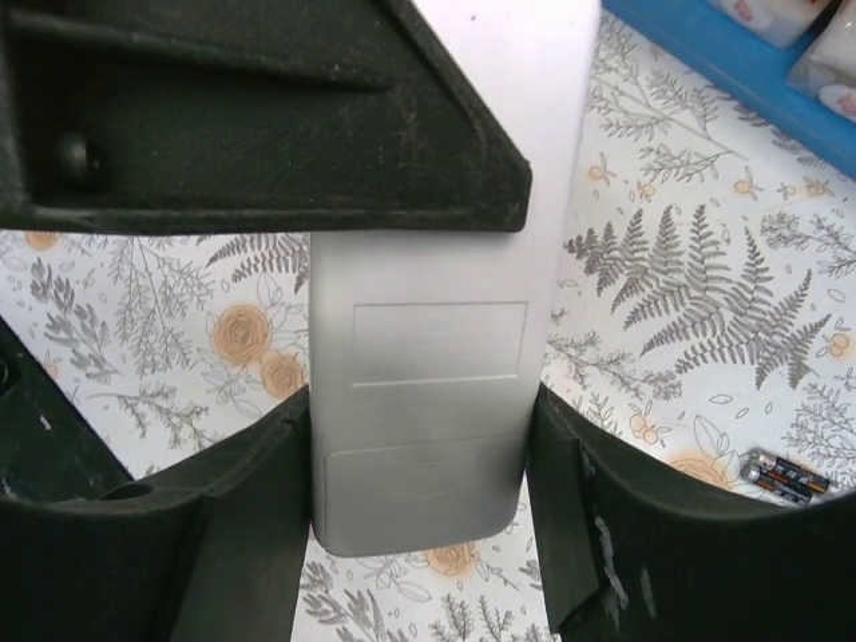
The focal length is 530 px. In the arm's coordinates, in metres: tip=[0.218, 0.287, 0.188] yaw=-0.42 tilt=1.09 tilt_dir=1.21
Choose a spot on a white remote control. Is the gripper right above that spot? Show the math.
White remote control: pixel (430, 321)
Spot straight below the gripper: (423, 394)
Gap right in the picture ≈ 0.007 m
Gap up in the picture ≈ 0.011 m
Picture right, in the arm's axes = (cos(yaw), sin(yaw)) = (cos(-0.42), sin(-0.42)) = (0.913, -0.408)
Picture up, in the arm's axes = (-sin(yaw), cos(yaw)) = (0.408, 0.913)
Move = gap right * picture right + gap up * picture up = 0.007 * (0.913, -0.408) + 0.011 * (0.408, 0.913) = (0.011, 0.007) m
New position = tip + move = (0.218, 0.287) + (0.011, 0.007) = (0.229, 0.294) m
Distance to move = sqrt(0.011^2 + 0.007^2) = 0.013 m
Lined up (within 0.02 m)? 0.013 < 0.02, so yes
